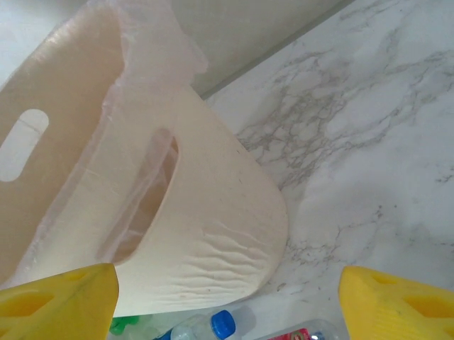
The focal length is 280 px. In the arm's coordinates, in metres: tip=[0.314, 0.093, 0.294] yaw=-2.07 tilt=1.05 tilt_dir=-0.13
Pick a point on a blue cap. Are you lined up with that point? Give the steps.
Blue cap: at (223, 324)
Spot straight below the gripper: (366, 312)
Error right in the image ≈ -0.159 m
Error up in the image ≈ -0.011 m
Image right, in the arm's axes = (cos(yaw), sin(yaw)) = (cos(-2.07), sin(-2.07)) = (-0.479, -0.878)
Image up, in the arm's axes = (-sin(yaw), cos(yaw)) = (0.878, -0.479)
Move = error right × image right + error up × image up = -0.159 × (-0.479, -0.878) + (-0.011) × (0.878, -0.479) = (0.067, 0.145) m
Target = tip + move = (0.314, 0.093) + (0.067, 0.145) = (0.381, 0.238) m
Length of the move = √(0.067² + 0.145²) = 0.160 m
Lined up (within 0.02 m)? 0.160 ≥ 0.02, so no
